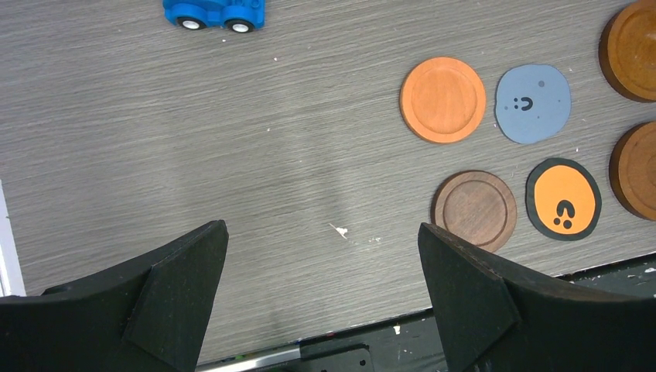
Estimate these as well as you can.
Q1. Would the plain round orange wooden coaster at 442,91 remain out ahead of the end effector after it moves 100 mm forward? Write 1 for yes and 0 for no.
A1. 1

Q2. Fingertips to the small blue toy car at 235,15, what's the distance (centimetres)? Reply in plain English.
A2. Straight-line range from the fingertips to the small blue toy car at 235,15: 25.5 cm.

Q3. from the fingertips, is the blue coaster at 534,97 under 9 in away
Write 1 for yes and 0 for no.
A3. 0

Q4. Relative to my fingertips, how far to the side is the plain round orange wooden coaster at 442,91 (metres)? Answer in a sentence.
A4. Seen from the wrist camera, the plain round orange wooden coaster at 442,91 is offset from the fingertips by 0.123 m right.

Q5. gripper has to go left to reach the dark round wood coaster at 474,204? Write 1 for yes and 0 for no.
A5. 0

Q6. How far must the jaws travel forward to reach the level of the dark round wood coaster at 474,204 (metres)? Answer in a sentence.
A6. Ignoring sideways offset, the dark round wood coaster at 474,204 is ahead of the fingertips along the approach axis by 0.125 m.

